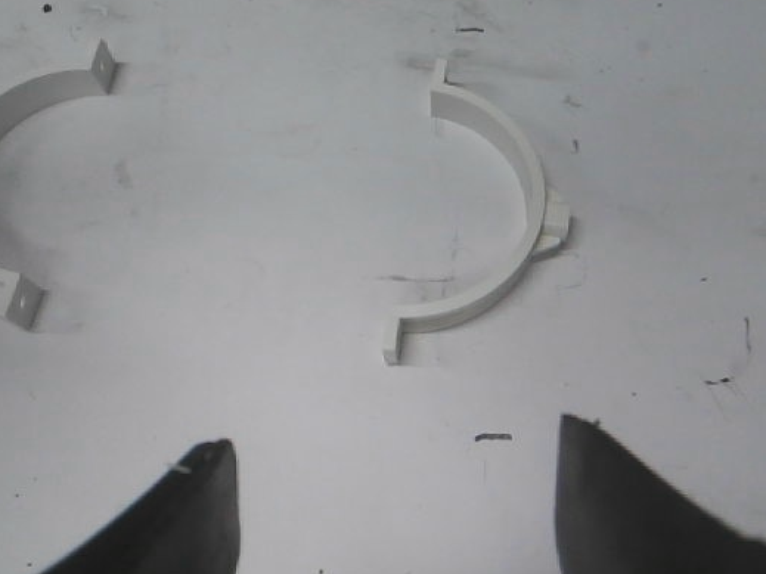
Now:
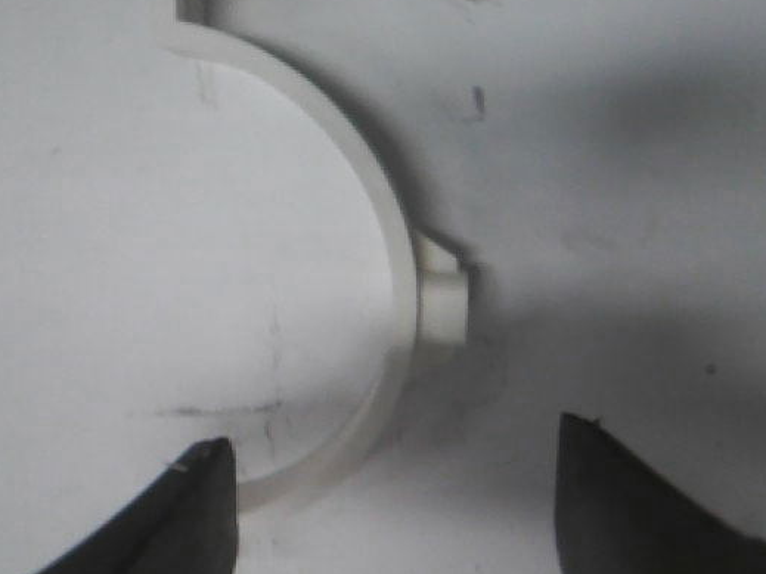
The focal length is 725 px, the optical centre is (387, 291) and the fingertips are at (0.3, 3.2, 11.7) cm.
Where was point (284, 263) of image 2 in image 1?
[464, 207]
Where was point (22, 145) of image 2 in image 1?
[338, 145]
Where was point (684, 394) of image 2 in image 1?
[689, 291]
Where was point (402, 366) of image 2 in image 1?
[528, 251]
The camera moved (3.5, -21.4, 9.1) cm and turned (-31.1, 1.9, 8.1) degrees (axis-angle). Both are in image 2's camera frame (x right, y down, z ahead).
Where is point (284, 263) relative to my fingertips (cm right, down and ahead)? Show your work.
Match in image 1: (464, 207)
Lens distortion: small
Without the rotation = (464, 207) rotated by (31.1, -1.9, -8.1) degrees = (407, -279)
Shift in y = -279 − 263 = -542 px
Pixels from centre = -279 − 291 = -570 px
Depth = (focal length × move down − pixels from centre × move ahead) / shift = (725 × (-21.4) − (-570) × 9.1) / (-542) = (-15515 − (-5187)) / (-542) = -10328 / (-542) = 19.1 cm
Right of the camera = (x − centre x) × depth / focal length = (284 − 387) × 19.1 / 725 = -2.7 cm
Down from the camera = (y − centre y) × depth / focal length = (263 − 291) × 19.1 / 725 = -0.7 cm
Offset = (right, down, depth) − fingertips = (-2.7, -0.7, 19.1) − (0.3, 3.2, 11.7) = (-3.0, -3.9, 7.4) cm
Between the fingers? no
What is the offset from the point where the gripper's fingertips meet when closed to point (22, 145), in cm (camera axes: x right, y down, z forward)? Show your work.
Match in image 1: (338, 145)
Lens distortion: small
Without the rotation = (338, 145) rotated by (31.1, -1.9, -8.1) degrees = (232, -358)
Shift in y = -358 − 145 = -503 px
Pixels from centre = -358 − 291 = -649 px
Depth = (focal length × move down − pixels from centre × move ahead) / shift = (725 × (-21.4) − (-649) × 9.1) / (-503) = (-15515 − (-5905.9)) / (-503) = -9609.1 / (-503) = 19.1 cm
Right of the camera = (x − centre x) × depth / focal length = (22 − 387) × 19.1 / 725 = -9.6 cm
Down from the camera = (y − centre y) × depth / focal length = (145 − 291) × 19.1 / 725 = -3.8 cm
Offset = (right, down, depth) − fingertips = (-9.6, -3.8, 19.1) − (0.3, 3.2, 11.7) = (-9.9, -7.0, 7.4) cm
Between the fingers? no
